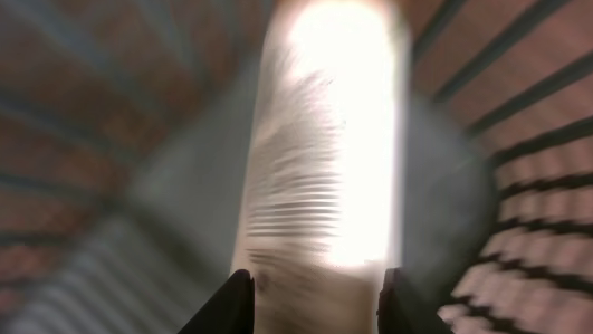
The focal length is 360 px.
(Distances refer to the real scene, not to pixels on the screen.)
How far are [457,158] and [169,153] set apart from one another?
23.2 cm

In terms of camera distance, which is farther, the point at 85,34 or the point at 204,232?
the point at 204,232

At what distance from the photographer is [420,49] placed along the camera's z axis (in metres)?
0.241

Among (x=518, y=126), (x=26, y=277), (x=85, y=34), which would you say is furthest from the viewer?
(x=26, y=277)

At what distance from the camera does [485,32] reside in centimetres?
19.3

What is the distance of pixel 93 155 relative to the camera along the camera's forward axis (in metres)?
0.222

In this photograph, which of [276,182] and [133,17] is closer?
[276,182]

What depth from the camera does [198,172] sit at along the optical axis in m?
0.296

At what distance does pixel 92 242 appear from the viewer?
0.274m

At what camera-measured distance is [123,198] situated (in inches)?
10.80

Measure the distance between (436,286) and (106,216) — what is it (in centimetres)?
25.5

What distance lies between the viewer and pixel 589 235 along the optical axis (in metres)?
0.185

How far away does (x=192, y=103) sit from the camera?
26.7 cm

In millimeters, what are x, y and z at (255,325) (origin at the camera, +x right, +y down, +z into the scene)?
(-10, 40, 93)

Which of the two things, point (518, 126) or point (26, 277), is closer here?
point (518, 126)

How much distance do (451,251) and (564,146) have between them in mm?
118

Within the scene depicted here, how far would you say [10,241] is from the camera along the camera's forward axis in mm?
215

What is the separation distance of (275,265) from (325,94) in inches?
1.93

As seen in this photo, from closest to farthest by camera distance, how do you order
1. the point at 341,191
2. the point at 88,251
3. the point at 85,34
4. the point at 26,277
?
the point at 341,191 → the point at 85,34 → the point at 26,277 → the point at 88,251

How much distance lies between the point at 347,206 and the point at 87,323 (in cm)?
26.9

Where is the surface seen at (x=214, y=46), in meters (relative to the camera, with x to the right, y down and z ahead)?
(-0.053, -0.079, 0.239)

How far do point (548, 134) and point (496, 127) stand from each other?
0.119 feet

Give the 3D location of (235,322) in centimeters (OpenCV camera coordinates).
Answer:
(-1.2, 3.0, 7.2)
